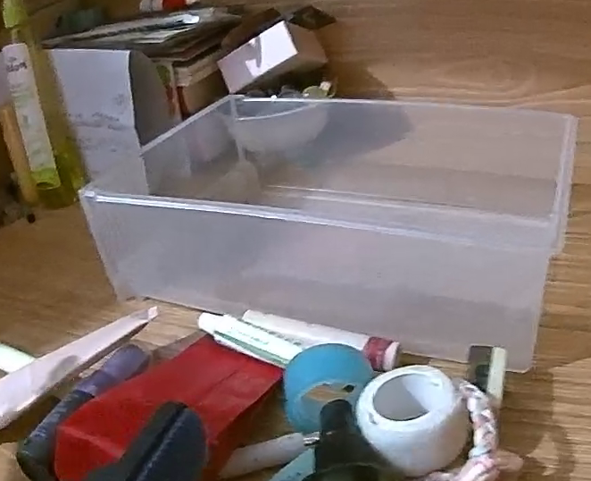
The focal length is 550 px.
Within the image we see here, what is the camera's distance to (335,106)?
37.6 cm

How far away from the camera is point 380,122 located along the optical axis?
36.7cm

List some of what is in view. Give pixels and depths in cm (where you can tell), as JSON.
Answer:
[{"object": "clear plastic bin", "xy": [342, 219]}, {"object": "blue cap", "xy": [324, 377], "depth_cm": 21.1}, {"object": "white ring-shaped holder", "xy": [415, 409]}, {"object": "red box", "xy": [149, 387], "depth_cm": 22.4}, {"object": "pink tube", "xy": [47, 381], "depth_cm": 25.7}]

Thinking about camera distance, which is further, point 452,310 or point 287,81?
point 287,81

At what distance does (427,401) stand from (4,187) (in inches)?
21.04

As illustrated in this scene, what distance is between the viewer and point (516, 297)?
0.21 meters

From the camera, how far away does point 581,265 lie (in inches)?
11.51

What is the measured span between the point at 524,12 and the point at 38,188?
0.46 metres

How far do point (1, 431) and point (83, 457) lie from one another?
112mm

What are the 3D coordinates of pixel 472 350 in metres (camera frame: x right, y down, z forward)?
(0.074, 0.047, 0.221)

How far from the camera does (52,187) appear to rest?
0.48m

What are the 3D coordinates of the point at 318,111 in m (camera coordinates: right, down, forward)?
(0.014, -0.091, 0.385)

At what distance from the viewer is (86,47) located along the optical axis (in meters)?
0.43

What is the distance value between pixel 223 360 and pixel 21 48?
34.2 cm

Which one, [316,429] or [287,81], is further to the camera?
[287,81]

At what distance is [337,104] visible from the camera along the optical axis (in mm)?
374

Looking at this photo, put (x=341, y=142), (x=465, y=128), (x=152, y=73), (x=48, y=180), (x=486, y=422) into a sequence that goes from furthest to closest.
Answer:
1. (x=48, y=180)
2. (x=152, y=73)
3. (x=341, y=142)
4. (x=465, y=128)
5. (x=486, y=422)

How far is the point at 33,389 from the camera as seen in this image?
0.25 meters
